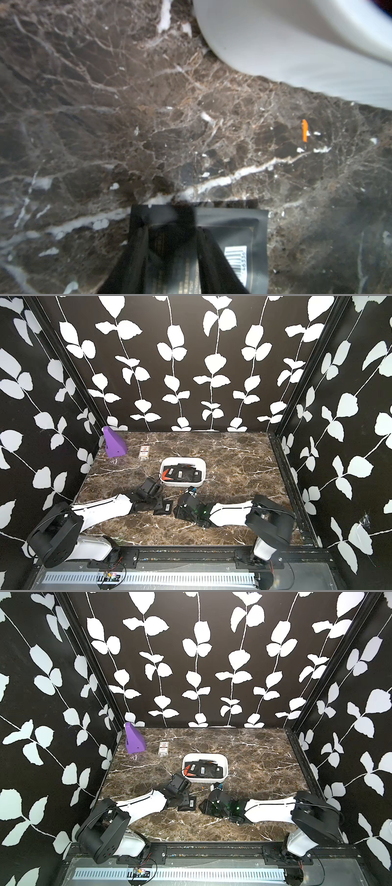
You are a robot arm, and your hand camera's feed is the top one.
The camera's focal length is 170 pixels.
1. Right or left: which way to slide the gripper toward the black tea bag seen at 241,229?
Looks like right.
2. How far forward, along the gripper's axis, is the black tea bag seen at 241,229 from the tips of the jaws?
That'd be 0.010 meters.
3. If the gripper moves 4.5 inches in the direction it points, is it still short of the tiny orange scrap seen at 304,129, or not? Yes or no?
No.
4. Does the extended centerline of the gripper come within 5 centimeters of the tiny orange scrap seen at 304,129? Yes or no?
No.
